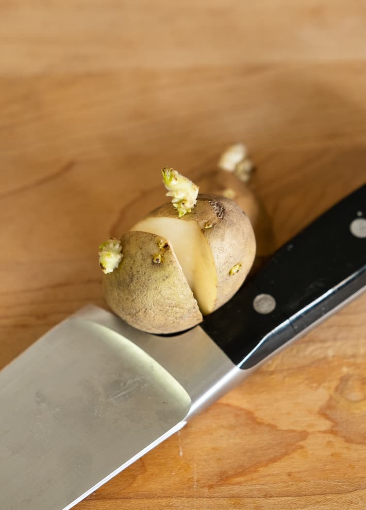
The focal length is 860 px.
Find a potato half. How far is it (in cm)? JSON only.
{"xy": [207, 246], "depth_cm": 26.6}
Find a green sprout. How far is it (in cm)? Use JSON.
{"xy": [180, 191], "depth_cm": 26.0}
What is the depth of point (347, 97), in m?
0.386
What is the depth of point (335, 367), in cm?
30.4
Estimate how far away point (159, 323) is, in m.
0.276
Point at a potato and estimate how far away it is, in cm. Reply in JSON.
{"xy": [178, 259], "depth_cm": 27.6}
